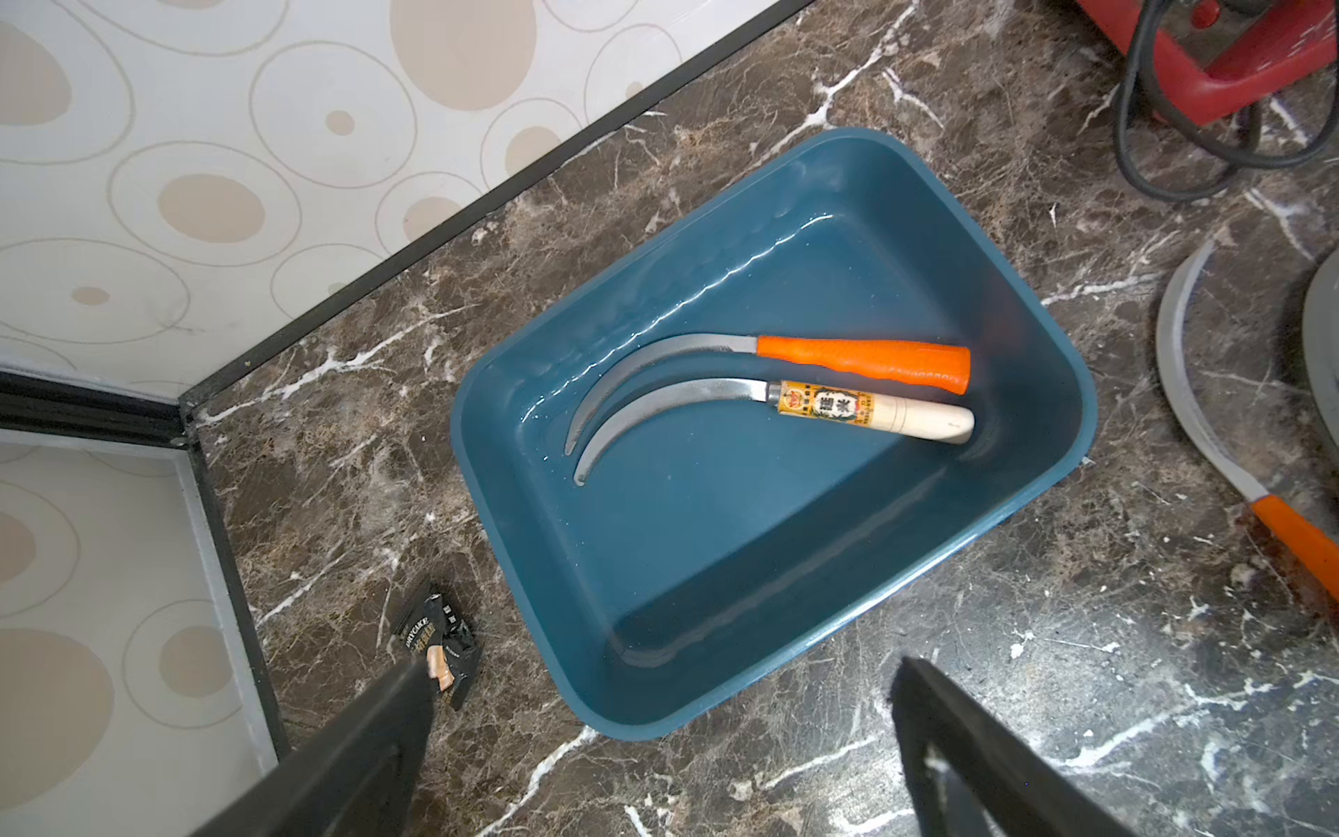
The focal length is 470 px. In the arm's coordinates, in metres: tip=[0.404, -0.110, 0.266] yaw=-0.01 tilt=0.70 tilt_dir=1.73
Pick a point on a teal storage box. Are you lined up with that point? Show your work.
Teal storage box: at (723, 559)
Where the gripper would land if lowered vertically: (715, 572)
Offset right in the picture ≈ 0.006 m
Offset up in the picture ≈ 0.008 m
Picture right, in the arm's axes = (cos(yaw), sin(yaw)) = (cos(-0.01), sin(-0.01)) = (1.000, -0.010)
Picture up, in the arm's axes = (-sin(yaw), cos(yaw)) = (0.010, 1.000)
Move = offset right · picture right + offset up · picture up = 0.006 · (1.000, -0.010) + 0.008 · (0.010, 1.000) = (0.006, 0.008) m
Target = tip + move = (0.404, -0.110) + (0.006, 0.008) = (0.410, -0.102) m
Distance to move = √(0.006² + 0.008²) = 0.010 m
Lined up (within 0.02 m)? 0.010 < 0.02, so yes
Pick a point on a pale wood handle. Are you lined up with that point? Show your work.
Pale wood handle: at (870, 413)
Where the gripper would land if lowered vertically: (715, 572)
Offset right in the picture ≈ 0.109 m
Offset up in the picture ≈ 0.099 m
Picture right, in the arm's axes = (cos(yaw), sin(yaw)) = (cos(-0.01), sin(-0.01)) = (1.000, -0.010)
Picture up, in the arm's axes = (-sin(yaw), cos(yaw)) = (0.010, 1.000)
Move = offset right · picture right + offset up · picture up = 0.109 · (1.000, -0.010) + 0.099 · (0.010, 1.000) = (0.110, 0.098) m
Target = tip + move = (0.404, -0.110) + (0.110, 0.098) = (0.514, -0.012) m
Distance to move = √(0.110² + 0.098²) = 0.147 m
Lined up (within 0.02 m)? 0.147 ≥ 0.02, so no
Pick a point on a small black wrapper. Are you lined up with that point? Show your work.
Small black wrapper: at (437, 646)
Where the gripper would land if lowered vertically: (715, 572)
Offset right in the picture ≈ -0.200 m
Offset up in the picture ≈ -0.048 m
Picture right, in the arm's axes = (cos(yaw), sin(yaw)) = (cos(-0.01), sin(-0.01)) = (1.000, -0.010)
Picture up, in the arm's axes = (-sin(yaw), cos(yaw)) = (0.010, 1.000)
Move = offset right · picture right + offset up · picture up = -0.200 · (1.000, -0.010) + (-0.048) · (0.010, 1.000) = (-0.200, -0.046) m
Target = tip + move = (0.404, -0.110) + (-0.200, -0.046) = (0.204, -0.156) m
Distance to move = √((-0.200)² + (-0.046)²) = 0.205 m
Lined up (within 0.02 m)? 0.205 ≥ 0.02, so no
